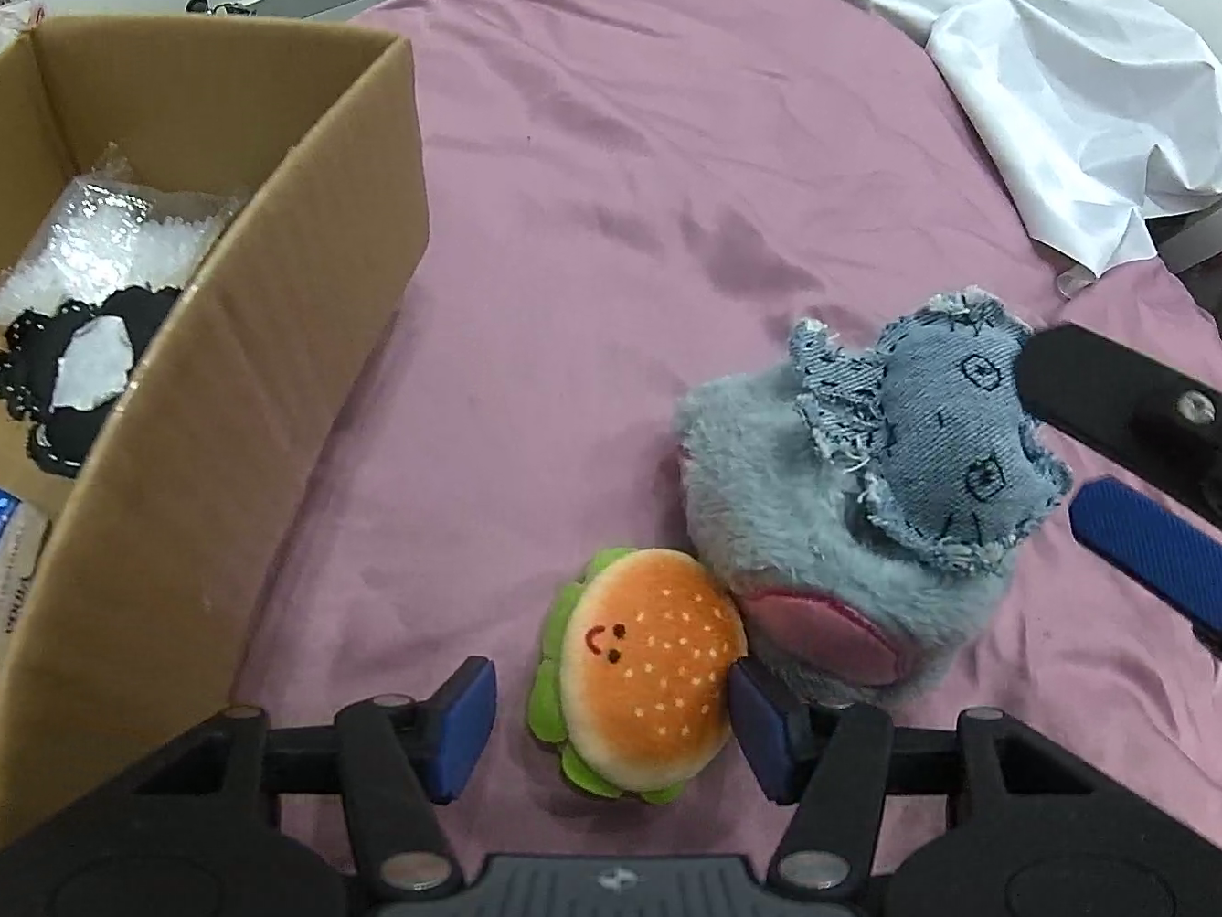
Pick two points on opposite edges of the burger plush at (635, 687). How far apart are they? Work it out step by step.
Physical size ≈ 5.8 cm
Endpoints: (612, 797), (664, 550)
Apparent size = √((664 − 612)² + (797 − 550)²) = 252 px
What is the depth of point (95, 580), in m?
0.076
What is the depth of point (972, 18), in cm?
37.5
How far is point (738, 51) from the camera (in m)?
0.310
